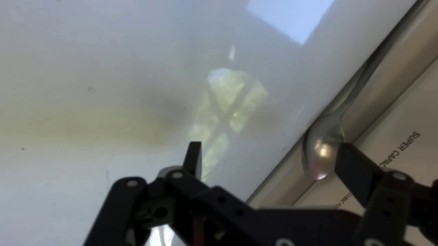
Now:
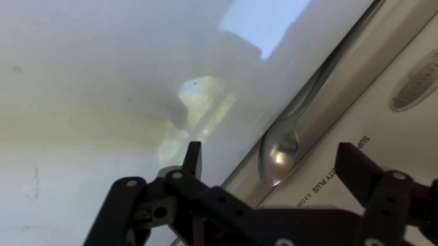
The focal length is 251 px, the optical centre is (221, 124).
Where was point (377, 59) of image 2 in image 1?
[428, 51]
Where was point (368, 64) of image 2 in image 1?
[418, 56]
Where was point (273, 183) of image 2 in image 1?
[318, 177]
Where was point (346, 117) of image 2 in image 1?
[393, 110]
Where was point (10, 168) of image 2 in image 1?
[86, 169]
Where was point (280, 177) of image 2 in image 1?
[325, 170]
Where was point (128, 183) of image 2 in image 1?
on the gripper
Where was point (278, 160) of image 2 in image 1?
[322, 154]
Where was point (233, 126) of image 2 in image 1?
[278, 124]
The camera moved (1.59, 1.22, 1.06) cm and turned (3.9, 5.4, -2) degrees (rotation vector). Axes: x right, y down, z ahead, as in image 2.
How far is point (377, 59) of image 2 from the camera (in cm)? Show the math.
Match in image 1: (428, 51)
Lens distortion: small
Without the rotation = (428, 51) rotated by (-3.9, -5.4, 2) degrees = (390, 80)
Disparity in y = 80 − 59 = 21 px
Pixels from centre = 80 − 124 = -44 px
Depth = (focal length × move down − pixels from centre × move ahead) ÷ disparity = (251 × 1.22 − (-44) × 1.06) ÷ 21 = (306.22 − (-46.64)) ÷ 21 = 352.86 ÷ 21 = 16.8 cm
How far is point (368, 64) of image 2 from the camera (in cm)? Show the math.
Match in image 1: (418, 56)
Lens distortion: small
Without the rotation = (418, 56) rotated by (-3.9, -5.4, 2) degrees = (382, 84)
Disparity in y = 84 − 64 = 20 px
Pixels from centre = 84 − 124 = -40 px
Depth = (focal length × move down − pixels from centre × move ahead) ÷ disparity = (251 × 1.22 − (-40) × 1.06) ÷ 20 = (306.22 − (-42.4)) ÷ 20 = 348.62 ÷ 20 = 17.4 cm
